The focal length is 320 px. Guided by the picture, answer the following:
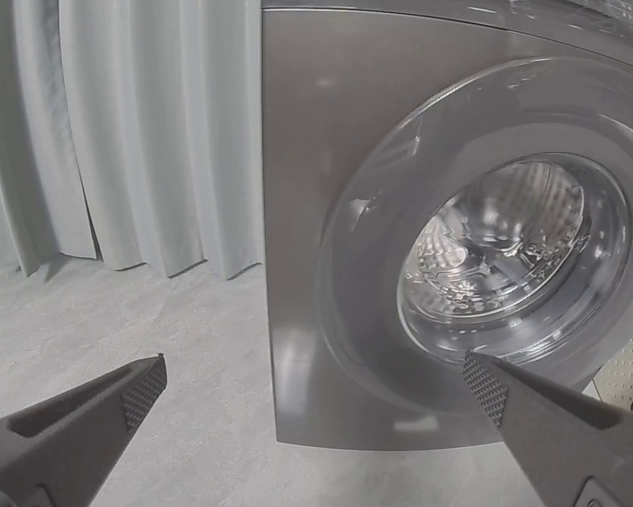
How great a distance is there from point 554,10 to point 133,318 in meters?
1.07

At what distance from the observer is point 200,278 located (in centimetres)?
102.5

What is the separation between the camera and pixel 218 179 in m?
0.84

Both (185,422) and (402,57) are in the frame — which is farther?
(185,422)

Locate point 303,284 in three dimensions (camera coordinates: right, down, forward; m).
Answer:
(-0.015, 0.036, 0.361)

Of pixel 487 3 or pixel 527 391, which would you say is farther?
pixel 487 3

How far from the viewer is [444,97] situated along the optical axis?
0.703 feet

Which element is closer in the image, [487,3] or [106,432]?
[106,432]

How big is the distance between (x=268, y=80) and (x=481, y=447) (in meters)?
0.77

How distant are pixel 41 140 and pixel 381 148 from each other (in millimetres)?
1058

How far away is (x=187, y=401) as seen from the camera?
0.66m

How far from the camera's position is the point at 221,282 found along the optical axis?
40.08 inches

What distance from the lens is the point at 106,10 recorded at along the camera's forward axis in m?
0.59

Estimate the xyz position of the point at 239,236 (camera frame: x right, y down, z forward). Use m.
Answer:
(-0.238, -0.051, 0.977)

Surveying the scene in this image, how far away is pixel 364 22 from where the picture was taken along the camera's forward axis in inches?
8.37

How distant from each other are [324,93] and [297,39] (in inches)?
2.01

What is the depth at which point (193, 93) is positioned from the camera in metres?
0.74

